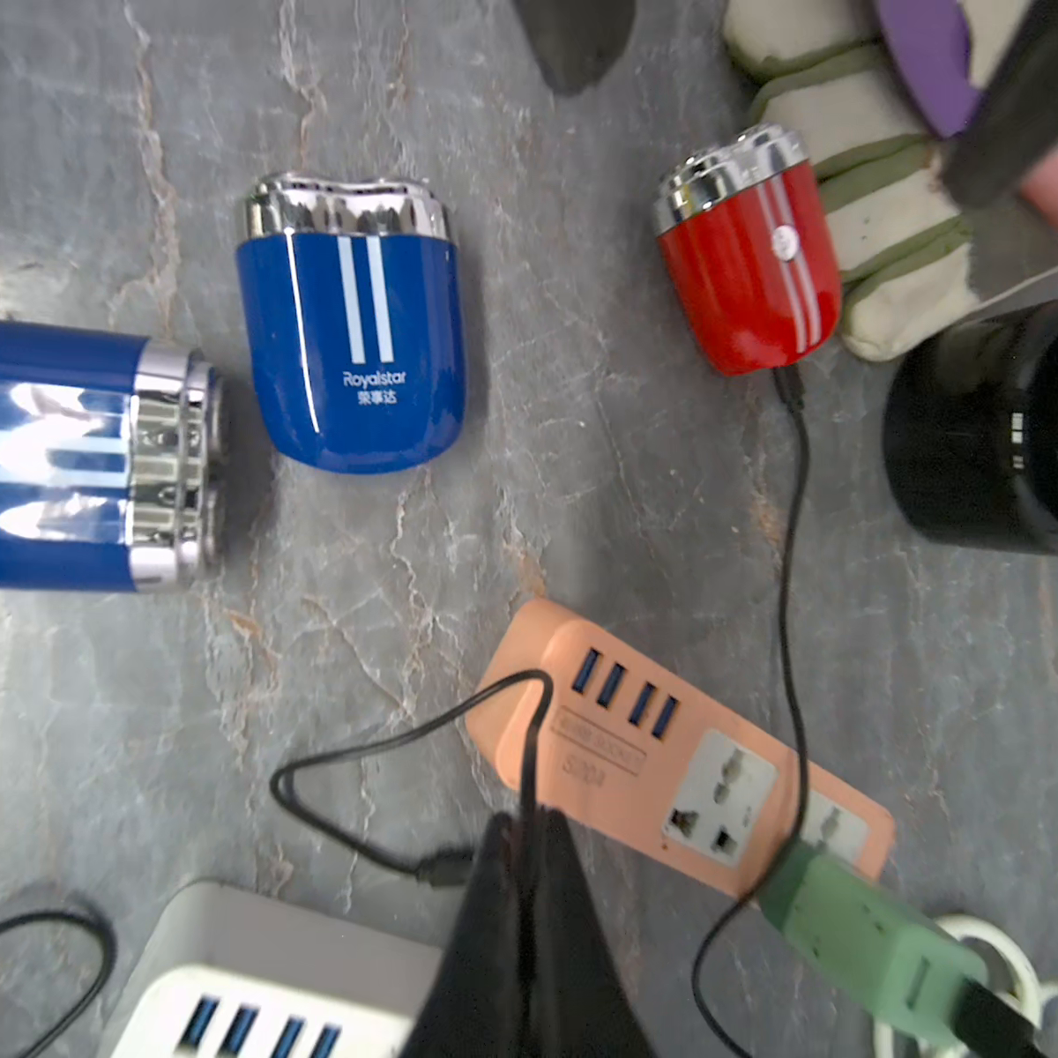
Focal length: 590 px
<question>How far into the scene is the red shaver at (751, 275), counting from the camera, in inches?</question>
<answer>7.3 inches</answer>
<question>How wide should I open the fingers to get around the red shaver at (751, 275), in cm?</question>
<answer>5.2 centimeters</answer>
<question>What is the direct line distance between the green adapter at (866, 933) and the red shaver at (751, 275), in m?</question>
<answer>0.182 meters</answer>
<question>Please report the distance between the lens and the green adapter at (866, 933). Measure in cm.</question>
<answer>16.5 centimeters</answer>
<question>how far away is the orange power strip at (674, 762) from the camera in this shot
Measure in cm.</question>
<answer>18.4 centimeters</answer>
